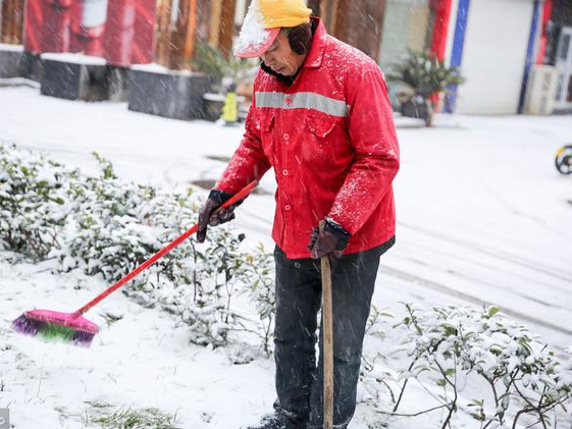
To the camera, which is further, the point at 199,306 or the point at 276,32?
the point at 199,306

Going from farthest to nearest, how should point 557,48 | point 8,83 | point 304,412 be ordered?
1. point 557,48
2. point 8,83
3. point 304,412

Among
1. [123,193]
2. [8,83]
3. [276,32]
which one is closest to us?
[276,32]

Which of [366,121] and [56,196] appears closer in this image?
[366,121]

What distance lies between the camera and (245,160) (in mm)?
3218

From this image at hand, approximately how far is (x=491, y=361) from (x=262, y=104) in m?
1.42

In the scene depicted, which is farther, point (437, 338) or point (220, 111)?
point (220, 111)

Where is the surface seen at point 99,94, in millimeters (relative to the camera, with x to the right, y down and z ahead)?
(-4709, -3037, 18037)

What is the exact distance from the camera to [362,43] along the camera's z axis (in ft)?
47.7

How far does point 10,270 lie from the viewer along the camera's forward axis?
4.66 m

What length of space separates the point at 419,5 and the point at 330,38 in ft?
69.0

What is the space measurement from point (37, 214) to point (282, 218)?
2341mm

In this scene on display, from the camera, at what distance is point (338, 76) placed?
8.77 ft

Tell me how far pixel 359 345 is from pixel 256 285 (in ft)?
3.51

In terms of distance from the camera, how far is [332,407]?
2813 mm

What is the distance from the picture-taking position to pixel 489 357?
3.00 meters

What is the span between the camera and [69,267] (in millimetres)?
4513

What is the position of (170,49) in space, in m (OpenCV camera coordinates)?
(-2.74, -3.94, 17.05)

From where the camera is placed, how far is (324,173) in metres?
2.78

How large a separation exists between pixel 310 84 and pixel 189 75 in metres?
13.8

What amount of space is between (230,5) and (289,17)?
16.9 metres

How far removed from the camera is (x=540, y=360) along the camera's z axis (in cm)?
304

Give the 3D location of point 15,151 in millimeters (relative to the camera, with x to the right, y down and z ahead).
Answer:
(-2109, -494, 5568)
